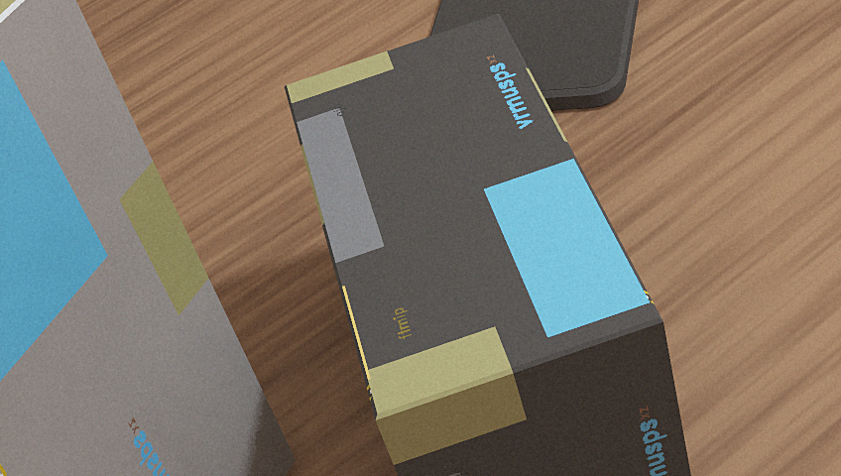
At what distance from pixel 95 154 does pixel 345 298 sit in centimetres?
6.4

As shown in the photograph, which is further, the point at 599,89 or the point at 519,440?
the point at 599,89

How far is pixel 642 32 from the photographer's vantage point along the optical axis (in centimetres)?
48.0

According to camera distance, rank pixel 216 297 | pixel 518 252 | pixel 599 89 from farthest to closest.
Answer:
pixel 599 89
pixel 216 297
pixel 518 252

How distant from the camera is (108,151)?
0.29 m

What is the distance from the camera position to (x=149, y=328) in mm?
314

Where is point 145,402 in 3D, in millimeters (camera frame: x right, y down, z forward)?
(-62, 37, 317)

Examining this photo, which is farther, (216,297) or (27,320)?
(216,297)

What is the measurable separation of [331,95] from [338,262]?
66 mm

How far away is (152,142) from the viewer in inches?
19.79

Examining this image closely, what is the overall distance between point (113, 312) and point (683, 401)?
14.8 cm

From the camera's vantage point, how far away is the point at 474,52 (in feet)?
1.22

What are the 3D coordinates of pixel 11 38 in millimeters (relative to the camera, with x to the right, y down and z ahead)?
(-78, -38, 265)

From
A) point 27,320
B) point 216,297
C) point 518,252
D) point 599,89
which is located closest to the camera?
point 27,320

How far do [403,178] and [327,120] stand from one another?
0.04m

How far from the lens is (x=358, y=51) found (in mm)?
514

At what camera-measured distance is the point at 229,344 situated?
34.1 cm

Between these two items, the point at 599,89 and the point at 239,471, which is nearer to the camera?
the point at 239,471

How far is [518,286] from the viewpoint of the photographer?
30.4 centimetres

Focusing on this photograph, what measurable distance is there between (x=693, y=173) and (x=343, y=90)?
0.378 ft

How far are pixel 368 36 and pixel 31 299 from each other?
261 millimetres

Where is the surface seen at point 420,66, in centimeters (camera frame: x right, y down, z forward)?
(0.0, -4.6, 37.3)

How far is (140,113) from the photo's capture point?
51.8 centimetres
